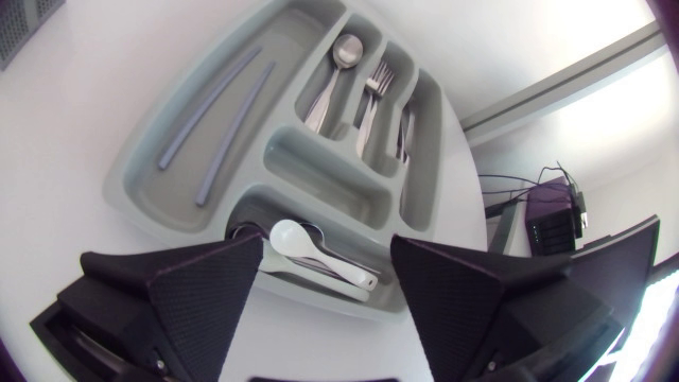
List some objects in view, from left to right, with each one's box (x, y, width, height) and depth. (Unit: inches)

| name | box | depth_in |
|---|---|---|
| gray cutlery tray | [104, 0, 350, 320] | 8.0 |
| gray chopstick | [158, 47, 104, 123] | 6.5 |
| gray chopstick | [195, 62, 81, 145] | 6.6 |
| white plastic spoon | [259, 240, 110, 62] | 6.7 |
| white plastic spoon | [269, 220, 109, 71] | 7.2 |
| silver metal spoon | [304, 34, 59, 100] | 11.7 |
| silver metal fork | [356, 60, 39, 97] | 13.0 |

